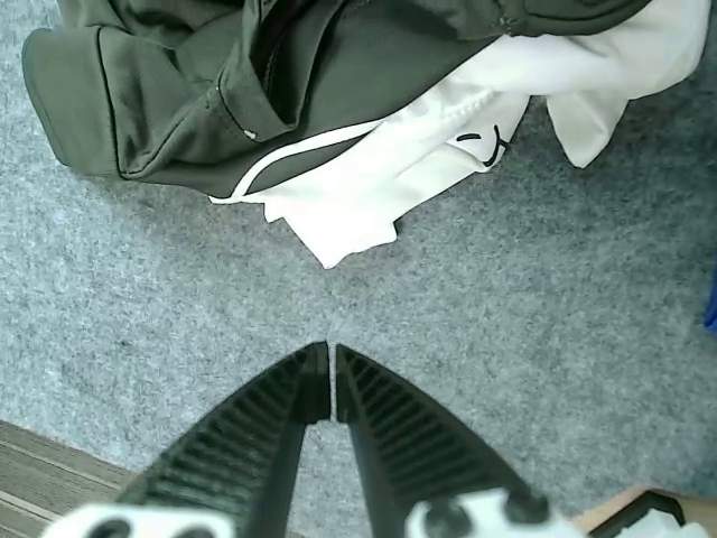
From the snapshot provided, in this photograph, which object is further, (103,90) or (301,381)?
(103,90)

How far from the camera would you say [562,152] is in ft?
0.72

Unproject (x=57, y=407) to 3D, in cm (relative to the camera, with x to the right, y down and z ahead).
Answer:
(-18.1, 8.3, 30.7)

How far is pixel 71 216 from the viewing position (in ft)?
0.93

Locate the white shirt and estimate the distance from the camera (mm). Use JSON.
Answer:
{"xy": [381, 185], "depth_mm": 217}

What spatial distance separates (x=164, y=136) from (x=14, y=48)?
151 mm

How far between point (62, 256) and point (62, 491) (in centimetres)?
118.7

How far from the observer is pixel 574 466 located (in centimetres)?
23.9

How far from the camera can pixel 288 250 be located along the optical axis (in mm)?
256

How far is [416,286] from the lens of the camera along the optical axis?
244 millimetres

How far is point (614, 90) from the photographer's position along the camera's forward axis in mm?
182

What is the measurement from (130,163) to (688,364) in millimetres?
251

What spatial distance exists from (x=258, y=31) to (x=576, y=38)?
0.11 metres

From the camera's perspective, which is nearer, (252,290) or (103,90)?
(103,90)

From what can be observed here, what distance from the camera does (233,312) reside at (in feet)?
0.88

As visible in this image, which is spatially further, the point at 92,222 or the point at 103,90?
the point at 92,222

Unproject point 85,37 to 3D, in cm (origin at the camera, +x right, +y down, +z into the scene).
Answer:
(-11.0, -9.4, 20.5)

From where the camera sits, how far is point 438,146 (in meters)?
0.20
